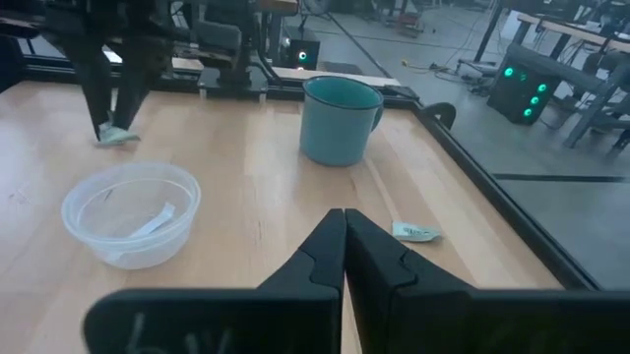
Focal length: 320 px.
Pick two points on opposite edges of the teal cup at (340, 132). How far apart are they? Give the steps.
Physical size ~ 13.5 cm
Endpoints: (338, 165), (344, 77)
Size in the image = sqrt((344 - 338)**2 + (165 - 77)**2) = 88 px
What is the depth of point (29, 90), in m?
0.507
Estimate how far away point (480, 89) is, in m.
3.575
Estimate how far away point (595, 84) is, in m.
2.587
